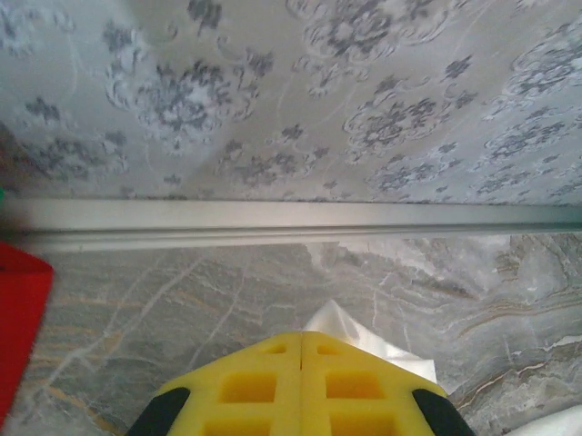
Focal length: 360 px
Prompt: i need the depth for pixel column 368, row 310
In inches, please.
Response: 10.6in

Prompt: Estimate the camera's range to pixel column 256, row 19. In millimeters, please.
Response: 125mm

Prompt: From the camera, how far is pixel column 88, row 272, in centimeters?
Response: 20.7cm

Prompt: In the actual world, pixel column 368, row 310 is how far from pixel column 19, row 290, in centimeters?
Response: 21.7cm

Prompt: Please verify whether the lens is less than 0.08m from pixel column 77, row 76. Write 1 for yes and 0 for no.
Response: 0

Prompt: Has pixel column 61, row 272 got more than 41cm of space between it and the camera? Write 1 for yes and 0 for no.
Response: 0

